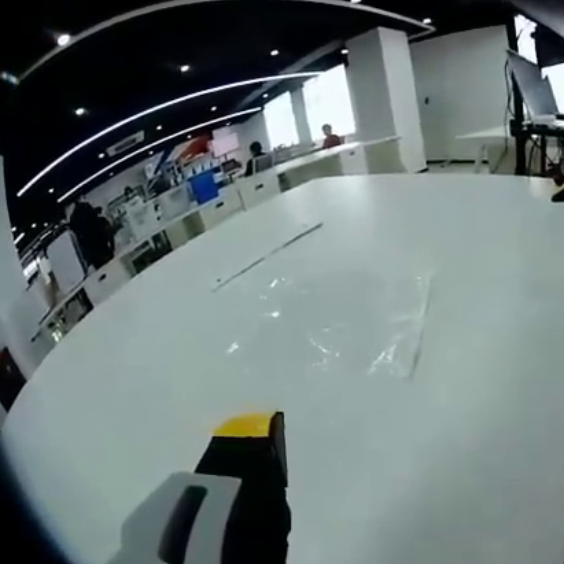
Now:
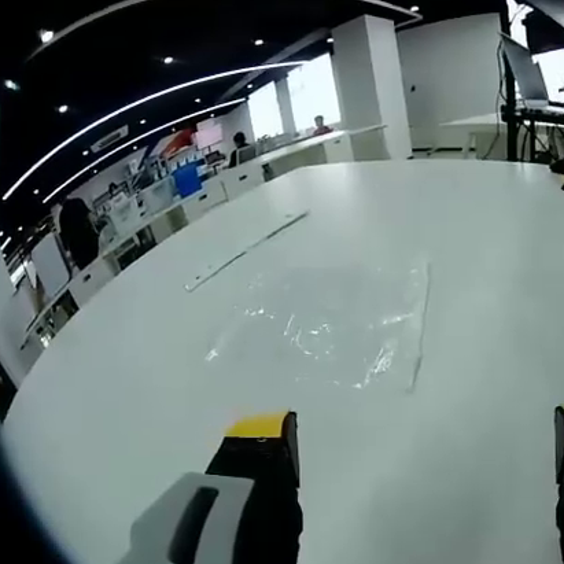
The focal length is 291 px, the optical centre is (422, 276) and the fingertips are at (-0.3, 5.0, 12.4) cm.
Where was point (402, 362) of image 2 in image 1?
[404, 360]
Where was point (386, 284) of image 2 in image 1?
[394, 289]
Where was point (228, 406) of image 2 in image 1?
[236, 402]
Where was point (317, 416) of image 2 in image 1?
[325, 410]
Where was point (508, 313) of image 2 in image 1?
[502, 316]
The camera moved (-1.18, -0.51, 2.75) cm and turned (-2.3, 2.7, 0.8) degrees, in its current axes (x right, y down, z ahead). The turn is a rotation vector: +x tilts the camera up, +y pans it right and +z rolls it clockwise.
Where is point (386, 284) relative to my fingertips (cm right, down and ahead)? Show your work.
In image 1: (394, 289)
Lens distortion: small
Without the rotation = (394, 289) rotated by (2.3, -2.7, -0.8) degrees = (380, 278)
Parallax in x = 380 − 386 = -6 px, too small to triangulate
Depth ≈ 32.0 cm
Right of the camera = (x − centre x) × depth / focal length = (386 − 422) × 32.0 / 291 = -4.0 cm
Down from the camera = (y − centre y) × depth / focal length = (284 − 276) × 32.0 / 291 = 0.9 cm
Offset = (right, down, depth) − fingertips = (-4.0, 0.9, 32.0) − (-0.3, 5.0, 12.4) = (-3.7, -4.1, 19.6) cm
If I closed now, would that point be between the fingertips? no
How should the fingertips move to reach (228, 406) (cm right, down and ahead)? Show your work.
In image 1: (236, 402)
Lens distortion: too large to triangulate
Depth ≈ 19.3 cm
Right of the camera ≈ -16.9 cm
Down from the camera ≈ 11.4 cm
Offset = (right, down, depth) − fingertips = (-16.9, 11.4, 19.3) − (-0.3, 5.0, 12.4) = (-16.6, 6.4, 6.9) cm
If I closed now, would that point be between the fingertips? no
